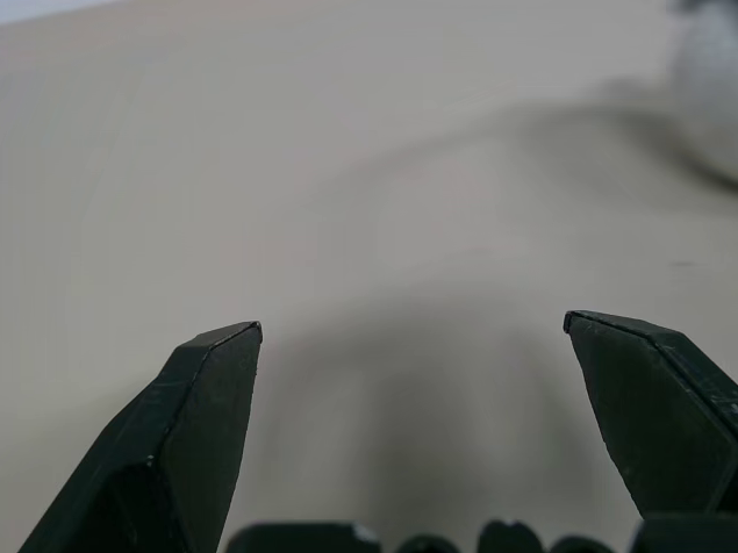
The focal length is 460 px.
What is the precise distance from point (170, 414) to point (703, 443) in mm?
75

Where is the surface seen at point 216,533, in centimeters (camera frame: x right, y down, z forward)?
(-2.5, 4.2, 7.3)

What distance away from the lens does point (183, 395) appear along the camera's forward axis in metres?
0.07

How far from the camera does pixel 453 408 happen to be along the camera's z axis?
122 mm

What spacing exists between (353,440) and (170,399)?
6.4 cm

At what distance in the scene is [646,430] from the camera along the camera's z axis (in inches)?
2.98

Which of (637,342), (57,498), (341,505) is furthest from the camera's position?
(341,505)

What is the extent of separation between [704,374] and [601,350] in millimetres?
24

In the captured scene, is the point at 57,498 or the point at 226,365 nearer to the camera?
the point at 57,498

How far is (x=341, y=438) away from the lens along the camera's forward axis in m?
0.12

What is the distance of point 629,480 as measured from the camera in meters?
0.08

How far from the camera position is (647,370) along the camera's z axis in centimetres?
7.6

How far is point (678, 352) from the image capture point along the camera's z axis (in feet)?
0.24

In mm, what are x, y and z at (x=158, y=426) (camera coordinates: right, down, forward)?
(-29, 21, 62)

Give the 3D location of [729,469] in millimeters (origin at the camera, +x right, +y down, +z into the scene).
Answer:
(47, 25, 59)

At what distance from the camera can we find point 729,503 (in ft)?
0.20

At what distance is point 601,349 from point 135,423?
85 mm

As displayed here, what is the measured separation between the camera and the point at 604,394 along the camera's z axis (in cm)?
9.0

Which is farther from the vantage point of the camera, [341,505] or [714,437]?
[341,505]

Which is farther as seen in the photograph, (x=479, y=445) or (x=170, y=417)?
(x=479, y=445)

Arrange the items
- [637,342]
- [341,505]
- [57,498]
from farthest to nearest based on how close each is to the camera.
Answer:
1. [341,505]
2. [637,342]
3. [57,498]
